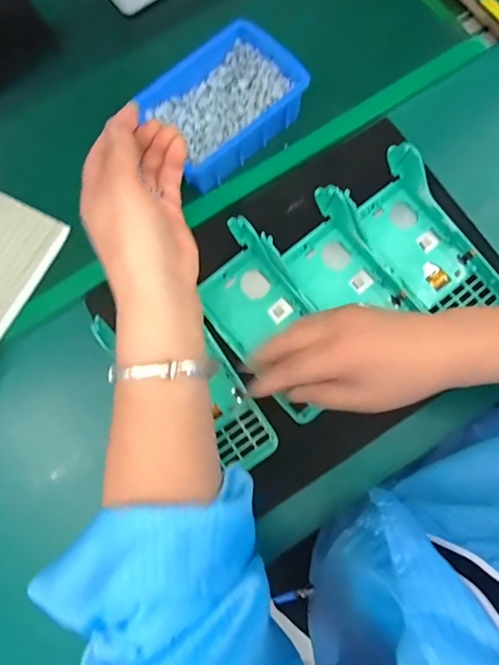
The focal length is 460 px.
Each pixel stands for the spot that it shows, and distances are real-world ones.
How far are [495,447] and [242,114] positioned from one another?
1.143 feet

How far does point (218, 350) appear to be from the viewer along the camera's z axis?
408mm

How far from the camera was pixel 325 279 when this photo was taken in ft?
1.403

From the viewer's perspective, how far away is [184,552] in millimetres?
239

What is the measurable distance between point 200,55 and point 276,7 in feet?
0.597

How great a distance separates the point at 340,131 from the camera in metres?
0.468

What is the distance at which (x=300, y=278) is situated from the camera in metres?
0.424

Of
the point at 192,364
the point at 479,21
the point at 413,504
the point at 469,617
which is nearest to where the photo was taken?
the point at 469,617

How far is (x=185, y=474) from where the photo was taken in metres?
0.263

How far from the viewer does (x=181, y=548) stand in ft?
0.781

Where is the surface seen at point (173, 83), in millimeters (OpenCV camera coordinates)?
(-72, -238, 430)

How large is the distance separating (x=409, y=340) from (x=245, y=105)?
0.272m

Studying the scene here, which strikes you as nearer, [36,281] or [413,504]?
[413,504]

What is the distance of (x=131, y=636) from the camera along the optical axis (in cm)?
23.8

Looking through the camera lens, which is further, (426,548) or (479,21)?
(479,21)

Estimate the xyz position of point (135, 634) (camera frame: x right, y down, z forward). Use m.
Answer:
(-0.056, 0.147, 0.238)

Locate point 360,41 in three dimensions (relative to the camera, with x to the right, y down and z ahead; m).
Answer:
(0.130, -0.342, 0.524)

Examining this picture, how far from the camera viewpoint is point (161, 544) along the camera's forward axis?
23.8 cm

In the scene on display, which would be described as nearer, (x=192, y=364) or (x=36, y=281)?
(x=192, y=364)

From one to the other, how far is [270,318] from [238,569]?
21.8cm

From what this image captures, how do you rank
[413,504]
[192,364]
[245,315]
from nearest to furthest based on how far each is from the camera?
[192,364] < [413,504] < [245,315]

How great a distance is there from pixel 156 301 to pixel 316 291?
0.636ft

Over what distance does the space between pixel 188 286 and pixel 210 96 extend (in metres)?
0.247
